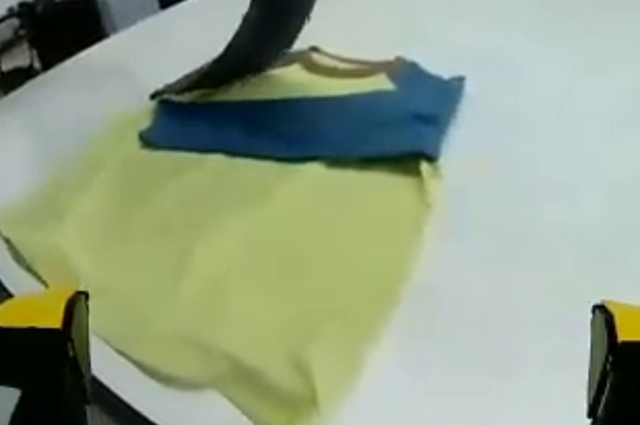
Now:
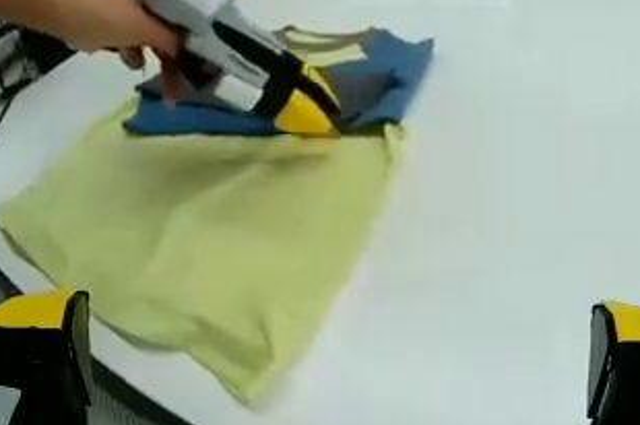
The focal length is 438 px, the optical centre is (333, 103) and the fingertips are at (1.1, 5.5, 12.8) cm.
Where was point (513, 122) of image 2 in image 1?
[545, 168]
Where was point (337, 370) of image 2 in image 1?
[378, 413]
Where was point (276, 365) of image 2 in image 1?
[320, 413]
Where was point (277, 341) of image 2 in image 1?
[320, 388]
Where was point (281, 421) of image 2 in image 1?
out of view
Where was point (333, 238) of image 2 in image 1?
[371, 278]
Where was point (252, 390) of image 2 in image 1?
out of view
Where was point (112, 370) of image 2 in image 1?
[135, 407]
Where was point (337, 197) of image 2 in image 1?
[372, 234]
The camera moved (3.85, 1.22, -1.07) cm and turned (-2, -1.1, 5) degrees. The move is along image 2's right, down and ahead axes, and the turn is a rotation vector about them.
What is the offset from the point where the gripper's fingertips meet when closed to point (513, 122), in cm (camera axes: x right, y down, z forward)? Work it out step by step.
Match in image 1: (545, 168)
Lens distortion: too large to triangulate
Depth by eye ≈ 34.4 cm
Right of the camera ≈ 15.0 cm
Down from the camera ≈ 1.6 cm
Offset = (right, down, depth) - fingertips = (15.0, 1.6, 34.4) - (1.1, 5.5, 12.8) = (13.9, -3.9, 21.6) cm
Between the fingers? no
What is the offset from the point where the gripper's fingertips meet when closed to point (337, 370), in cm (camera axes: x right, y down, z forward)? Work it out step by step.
Match in image 1: (378, 413)
Lens distortion: too large to triangulate
Depth by eye ≈ 19.3 cm
Right of the camera ≈ 0.2 cm
Down from the camera ≈ 13.6 cm
Offset = (right, down, depth) - fingertips = (0.2, 13.6, 19.3) - (1.1, 5.5, 12.8) = (-0.9, 8.1, 6.5) cm
Between the fingers? no
